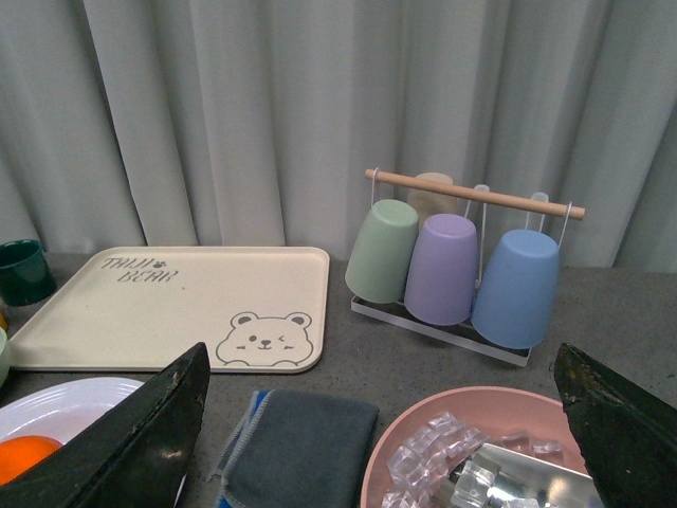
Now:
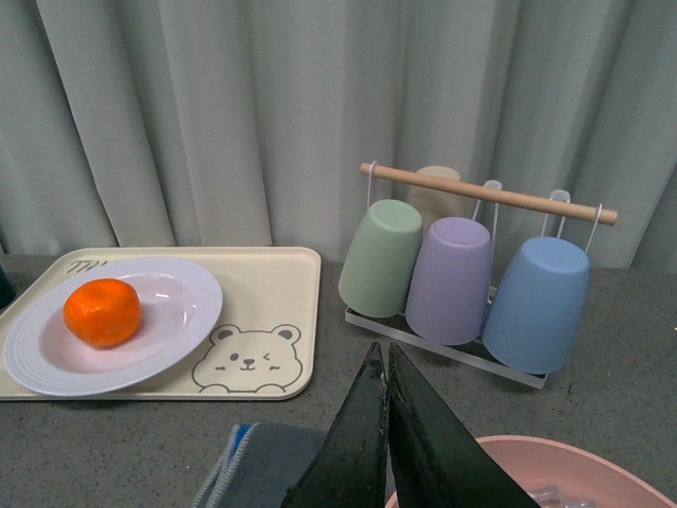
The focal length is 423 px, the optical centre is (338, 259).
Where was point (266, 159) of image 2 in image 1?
[281, 166]
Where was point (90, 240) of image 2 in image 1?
[121, 239]
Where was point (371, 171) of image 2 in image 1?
[375, 177]
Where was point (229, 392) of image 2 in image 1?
[248, 366]
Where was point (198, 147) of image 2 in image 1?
[221, 155]
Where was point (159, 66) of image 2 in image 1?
[189, 84]
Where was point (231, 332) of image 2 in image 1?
[249, 318]
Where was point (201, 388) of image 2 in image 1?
[224, 363]
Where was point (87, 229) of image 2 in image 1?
[119, 228]
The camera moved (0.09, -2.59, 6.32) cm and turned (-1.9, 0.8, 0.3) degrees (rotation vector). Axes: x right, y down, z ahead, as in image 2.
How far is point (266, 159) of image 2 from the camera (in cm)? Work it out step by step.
Match in image 1: (281, 166)
Lens distortion: small
Without the rotation = (281, 166) rotated by (1.9, -0.8, -0.3) degrees = (274, 151)
Shift in x = 274 - 266 = 8 px, too small to triangulate
Depth by eye ≈ 57.0 cm
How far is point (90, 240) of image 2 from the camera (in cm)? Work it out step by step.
Match in image 1: (121, 239)
Lens distortion: small
Without the rotation = (121, 239) rotated by (1.9, -0.8, -0.3) degrees = (113, 226)
Shift in x = 113 - 90 = 23 px
Pixels from centre = 113 - 338 = -225 px
Depth = (focal length * move right - pixels from centre * move ahead) / shift = (423 * 0.09 - (-225) * 6.32) / 23 = (38.07 - (-1422)) / 23 = 1460.07 / 23 = 63.5 cm
